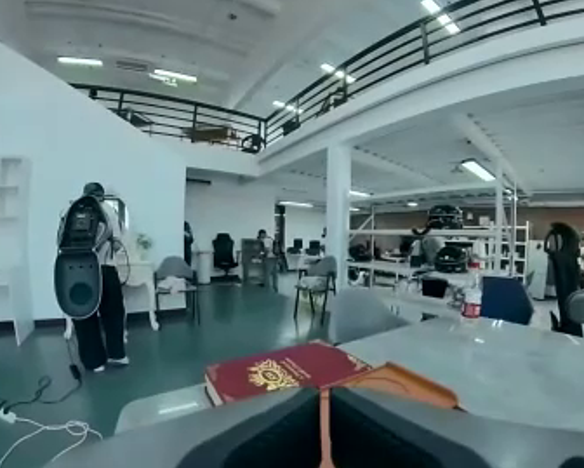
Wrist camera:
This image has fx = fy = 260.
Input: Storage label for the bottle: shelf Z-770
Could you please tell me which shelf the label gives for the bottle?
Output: The label gives shelf Z-770 for the bottle.
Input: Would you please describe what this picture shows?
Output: A large workshop-like room with a green floor, white walls and an upper level has chairs, shelves and a person standing on the left, with a table holding a few items in the foreground.
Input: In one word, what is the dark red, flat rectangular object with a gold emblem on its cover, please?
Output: Book
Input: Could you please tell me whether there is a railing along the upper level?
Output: Yes, a dark railing runs along the upper level.
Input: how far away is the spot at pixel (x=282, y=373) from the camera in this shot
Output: 0.44m
